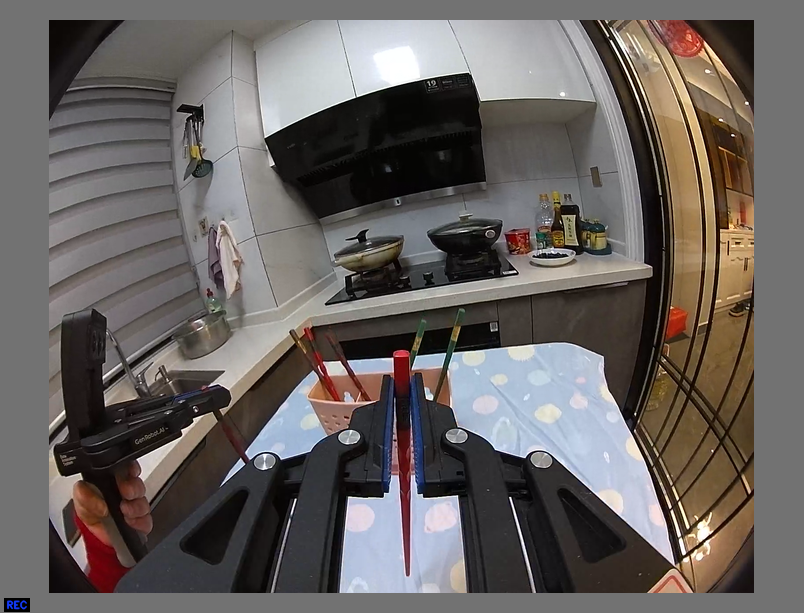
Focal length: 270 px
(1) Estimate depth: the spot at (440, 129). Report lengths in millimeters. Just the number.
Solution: 869
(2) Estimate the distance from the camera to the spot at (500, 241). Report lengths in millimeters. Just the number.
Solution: 1274
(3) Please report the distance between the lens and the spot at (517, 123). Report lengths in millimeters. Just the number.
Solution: 1029
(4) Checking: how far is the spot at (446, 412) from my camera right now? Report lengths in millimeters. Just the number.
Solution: 96
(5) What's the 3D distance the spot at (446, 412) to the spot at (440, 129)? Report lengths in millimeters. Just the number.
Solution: 1086
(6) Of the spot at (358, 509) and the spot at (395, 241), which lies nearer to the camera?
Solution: spot at (358, 509)
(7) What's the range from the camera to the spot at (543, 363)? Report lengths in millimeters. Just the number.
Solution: 511
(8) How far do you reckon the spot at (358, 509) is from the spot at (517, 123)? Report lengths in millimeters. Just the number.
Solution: 1562
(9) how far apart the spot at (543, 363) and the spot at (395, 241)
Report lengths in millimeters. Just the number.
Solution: 813
